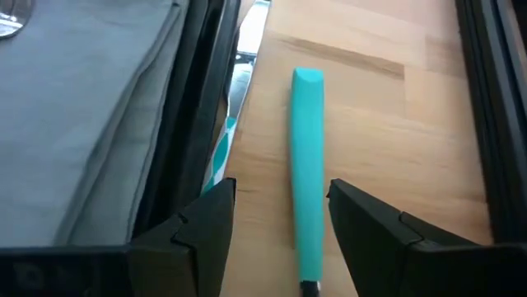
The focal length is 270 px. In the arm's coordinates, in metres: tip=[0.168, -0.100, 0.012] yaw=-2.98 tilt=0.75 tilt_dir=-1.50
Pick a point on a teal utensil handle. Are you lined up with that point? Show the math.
Teal utensil handle: at (305, 165)
Going straight down, the gripper lands at: (276, 206)
Error right in the image ≈ 0.014 m
Error up in the image ≈ 0.020 m
Image right, in the arm's axes = (cos(yaw), sin(yaw)) = (cos(-2.98), sin(-2.98)) = (-0.987, -0.161)
Image up, in the arm's axes = (-sin(yaw), cos(yaw)) = (0.161, -0.987)
Move = error right · image right + error up · image up = 0.014 · (-0.987, -0.161) + 0.020 · (0.161, -0.987) = (-0.011, -0.022) m
Goal = tip + move = (0.168, -0.100) + (-0.011, -0.022) = (0.157, -0.122) m
Length of the move = √((-0.011)² + (-0.022)²) = 0.025 m
Lined up (within 0.02 m)? 0.025 ≥ 0.02, so no
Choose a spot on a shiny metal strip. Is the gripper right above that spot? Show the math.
Shiny metal strip: at (247, 41)
Going straight down, the gripper lands at: (276, 206)
Error right in the image ≈ -0.018 m
Error up in the image ≈ 0.103 m
Image right, in the arm's axes = (cos(yaw), sin(yaw)) = (cos(-2.98), sin(-2.98)) = (-0.987, -0.161)
Image up, in the arm's axes = (-sin(yaw), cos(yaw)) = (0.161, -0.987)
Move = error right · image right + error up · image up = -0.018 · (-0.987, -0.161) + 0.103 · (0.161, -0.987) = (0.034, -0.099) m
Goal = tip + move = (0.168, -0.100) + (0.034, -0.099) = (0.202, -0.199) m
Length of the move = √(0.034² + (-0.099)²) = 0.105 m
Lined up (within 0.02 m)? 0.105 ≥ 0.02, so no
